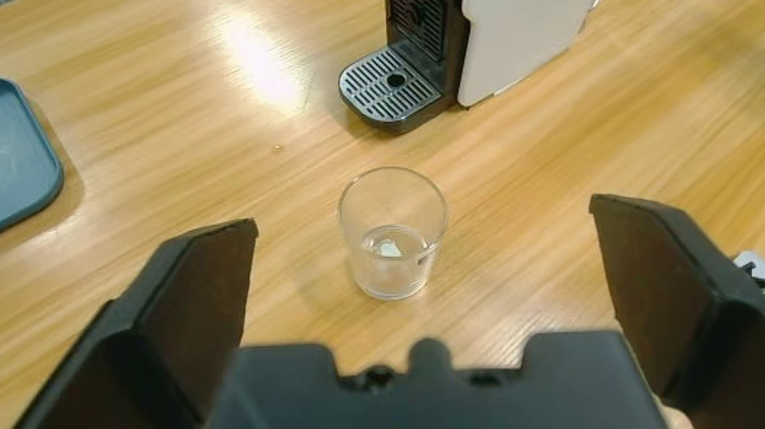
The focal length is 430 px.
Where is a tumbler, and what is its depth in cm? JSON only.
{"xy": [392, 234], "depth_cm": 36.0}
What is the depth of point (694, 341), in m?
0.08
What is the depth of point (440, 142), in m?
0.41
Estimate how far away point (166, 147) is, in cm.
38.7
